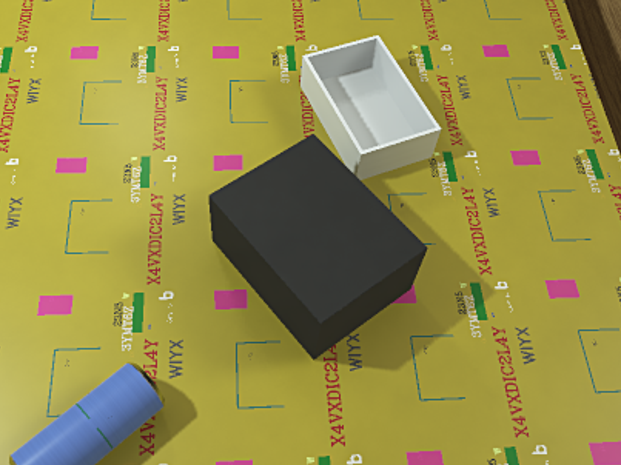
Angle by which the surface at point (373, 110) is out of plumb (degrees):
90 degrees
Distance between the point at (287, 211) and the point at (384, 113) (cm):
25 centimetres
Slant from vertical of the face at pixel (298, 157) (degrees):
90 degrees
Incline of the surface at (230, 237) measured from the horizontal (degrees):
90 degrees
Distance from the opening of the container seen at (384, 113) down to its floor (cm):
5 centimetres
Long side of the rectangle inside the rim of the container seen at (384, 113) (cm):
15 centimetres
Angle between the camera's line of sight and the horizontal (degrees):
57 degrees
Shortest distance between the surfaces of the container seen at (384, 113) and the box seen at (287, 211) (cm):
4 centimetres
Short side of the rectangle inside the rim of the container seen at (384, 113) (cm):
9 centimetres
